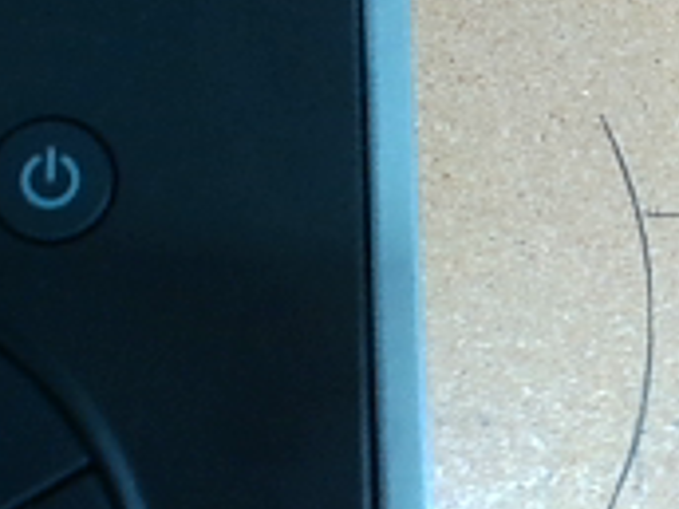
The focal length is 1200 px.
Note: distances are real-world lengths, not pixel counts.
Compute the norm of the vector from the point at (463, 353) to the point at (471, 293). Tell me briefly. Approximately 2.1 centimeters.
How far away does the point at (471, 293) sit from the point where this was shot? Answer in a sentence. The camera is 43.5 centimeters from the point at (471, 293).
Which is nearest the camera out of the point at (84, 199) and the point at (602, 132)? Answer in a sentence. The closer one is the point at (84, 199).
